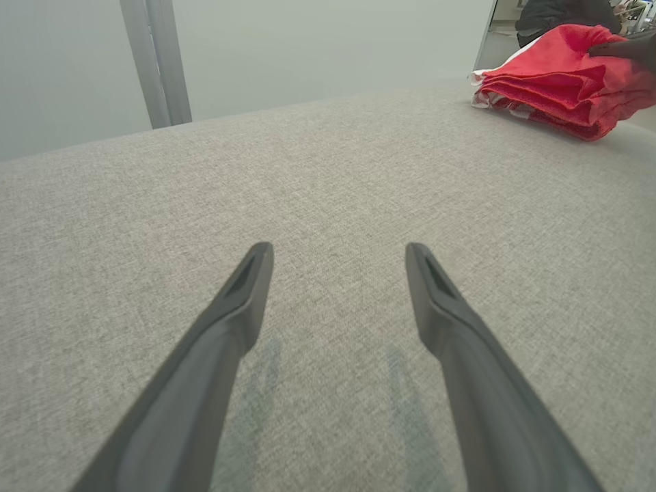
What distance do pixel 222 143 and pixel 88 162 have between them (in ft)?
0.31

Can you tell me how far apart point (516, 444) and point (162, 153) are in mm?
266

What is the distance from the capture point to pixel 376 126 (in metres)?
0.31

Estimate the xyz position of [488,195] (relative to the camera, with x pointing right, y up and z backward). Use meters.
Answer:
(0.109, 0.035, -0.226)

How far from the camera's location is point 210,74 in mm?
594

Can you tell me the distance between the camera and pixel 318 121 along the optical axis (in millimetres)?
317

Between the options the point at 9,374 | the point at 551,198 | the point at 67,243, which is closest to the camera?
the point at 9,374

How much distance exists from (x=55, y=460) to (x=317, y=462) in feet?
0.25

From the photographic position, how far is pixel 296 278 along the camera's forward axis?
15.4cm

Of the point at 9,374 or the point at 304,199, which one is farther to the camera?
the point at 304,199

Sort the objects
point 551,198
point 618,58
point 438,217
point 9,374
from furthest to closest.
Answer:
point 618,58, point 551,198, point 438,217, point 9,374

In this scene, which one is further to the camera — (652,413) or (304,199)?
(304,199)

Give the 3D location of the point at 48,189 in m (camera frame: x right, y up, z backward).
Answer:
(-0.173, 0.035, -0.200)

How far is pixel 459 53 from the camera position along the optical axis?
1032mm

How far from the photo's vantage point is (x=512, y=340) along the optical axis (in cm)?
14.1

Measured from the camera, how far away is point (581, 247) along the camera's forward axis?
0.20 m

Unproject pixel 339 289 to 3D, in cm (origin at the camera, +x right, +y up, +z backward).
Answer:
(0.5, -1.9, -15.1)

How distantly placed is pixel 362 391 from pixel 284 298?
0.162 feet

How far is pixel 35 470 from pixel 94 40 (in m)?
0.57

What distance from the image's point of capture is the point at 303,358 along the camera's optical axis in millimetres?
126

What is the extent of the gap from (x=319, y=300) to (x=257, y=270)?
59mm

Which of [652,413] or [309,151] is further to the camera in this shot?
[309,151]

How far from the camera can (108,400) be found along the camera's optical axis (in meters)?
0.11
